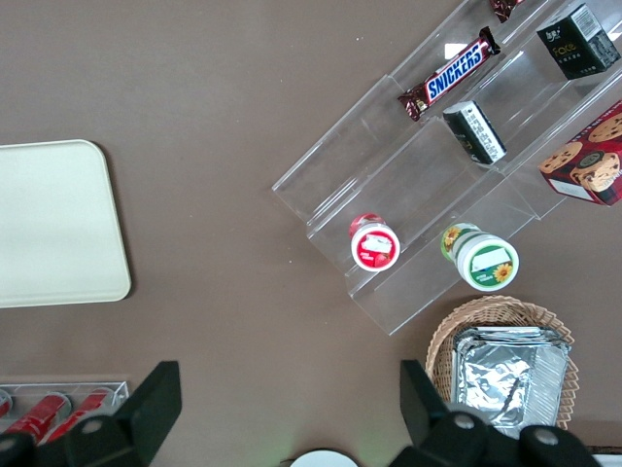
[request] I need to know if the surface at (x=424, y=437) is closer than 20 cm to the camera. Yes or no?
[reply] Yes
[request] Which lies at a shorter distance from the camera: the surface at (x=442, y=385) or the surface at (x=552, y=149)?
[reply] The surface at (x=552, y=149)
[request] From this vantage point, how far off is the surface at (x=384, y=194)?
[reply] 56.8 cm
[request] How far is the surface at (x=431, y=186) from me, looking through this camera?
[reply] 57.0 cm
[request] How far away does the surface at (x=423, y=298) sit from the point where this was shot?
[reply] 51.8 cm
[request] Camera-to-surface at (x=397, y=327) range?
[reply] 52.0 cm
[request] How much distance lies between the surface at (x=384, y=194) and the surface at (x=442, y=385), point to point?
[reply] 33.3 cm
